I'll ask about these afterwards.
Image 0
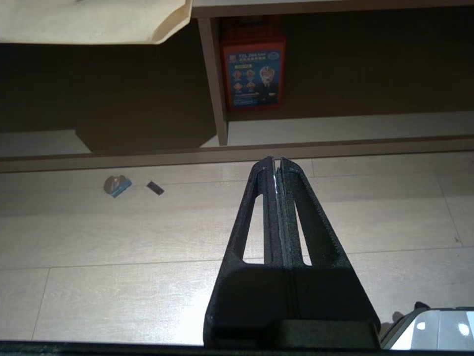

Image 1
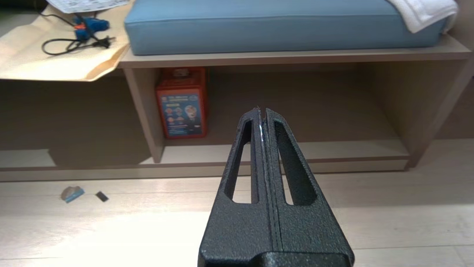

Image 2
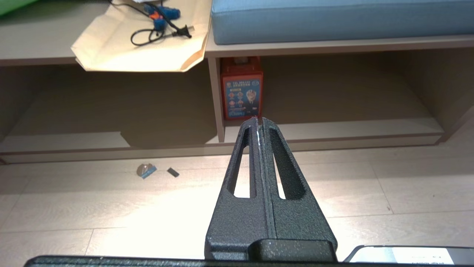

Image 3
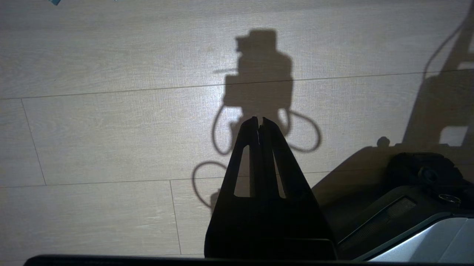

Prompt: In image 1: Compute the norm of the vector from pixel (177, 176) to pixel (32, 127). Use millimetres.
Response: Roughly 565 mm in a straight line.

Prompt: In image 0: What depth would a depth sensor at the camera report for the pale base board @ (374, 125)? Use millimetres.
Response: Around 775 mm.

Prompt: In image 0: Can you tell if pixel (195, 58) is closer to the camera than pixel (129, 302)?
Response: No.

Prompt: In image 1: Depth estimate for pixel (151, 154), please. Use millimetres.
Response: Roughly 909 mm.

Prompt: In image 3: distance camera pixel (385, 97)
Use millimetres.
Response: I'd estimate 478 mm.

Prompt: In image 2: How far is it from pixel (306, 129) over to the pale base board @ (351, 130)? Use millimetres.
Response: 162 mm

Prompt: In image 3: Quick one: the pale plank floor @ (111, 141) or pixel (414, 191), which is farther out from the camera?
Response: The pale plank floor @ (111, 141) sits farther back.

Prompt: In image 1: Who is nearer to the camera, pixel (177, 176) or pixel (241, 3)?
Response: Pixel (241, 3) is nearer.

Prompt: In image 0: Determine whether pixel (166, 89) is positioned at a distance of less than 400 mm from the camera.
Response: No.

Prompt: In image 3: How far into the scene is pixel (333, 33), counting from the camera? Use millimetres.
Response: Looks like 450 mm.

